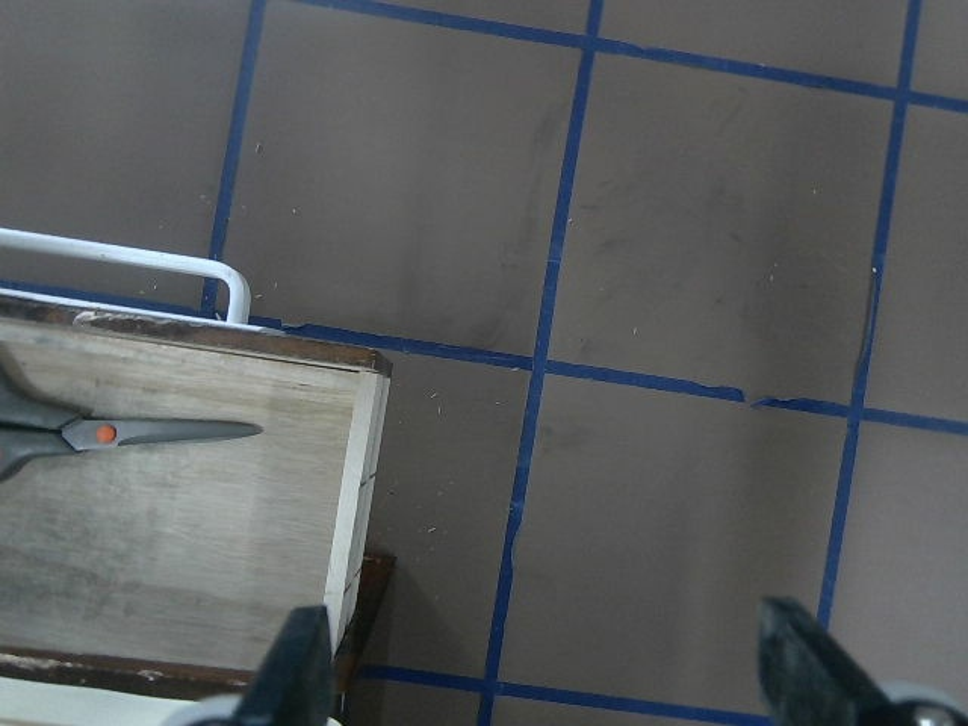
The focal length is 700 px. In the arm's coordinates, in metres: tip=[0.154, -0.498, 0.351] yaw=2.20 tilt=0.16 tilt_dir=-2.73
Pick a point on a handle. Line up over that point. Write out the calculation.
Handle: pixel (11, 238)
Where the gripper would land: (492, 471)
Error right in the image ≈ -0.247 m
Error up in the image ≈ 0.140 m
Image right, in the arm's axes = (cos(yaw), sin(yaw)) = (cos(2.20), sin(2.20)) = (-0.589, 0.808)
Image up, in the arm's axes = (-sin(yaw), cos(yaw)) = (-0.808, -0.589)
Move = error right · image right + error up · image up = -0.247 · (-0.589, 0.808) + 0.140 · (-0.808, -0.589) = (0.032, -0.282) m
New position = tip + move = (0.154, -0.498) + (0.032, -0.282) = (0.186, -0.780) m
Distance to move = √(0.032² + (-0.282)²) = 0.284 m
Lined up already (within 0.02 m)? 0.284 ≥ 0.02, so no
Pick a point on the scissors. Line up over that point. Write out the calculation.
Scissors: pixel (35, 427)
Where the gripper would land: (492, 471)
Error right in the image ≈ -0.249 m
Error up in the image ≈ 0.043 m
Image right, in the arm's axes = (cos(yaw), sin(yaw)) = (cos(2.20), sin(2.20)) = (-0.589, 0.808)
Image up, in the arm's axes = (-sin(yaw), cos(yaw)) = (-0.808, -0.589)
Move = error right · image right + error up · image up = -0.249 · (-0.589, 0.808) + 0.043 · (-0.808, -0.589) = (0.112, -0.227) m
New position = tip + move = (0.154, -0.498) + (0.112, -0.227) = (0.266, -0.725) m
Distance to move = √(0.112² + (-0.227)²) = 0.253 m
Lined up already (within 0.02 m)? 0.253 ≥ 0.02, so no
